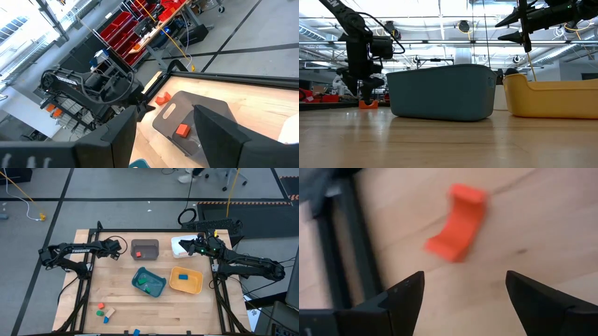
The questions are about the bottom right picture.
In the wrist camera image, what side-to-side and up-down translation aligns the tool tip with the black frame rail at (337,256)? Left: 12.5 cm, up: 0.0 cm.
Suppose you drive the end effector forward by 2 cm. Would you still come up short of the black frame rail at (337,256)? Yes.
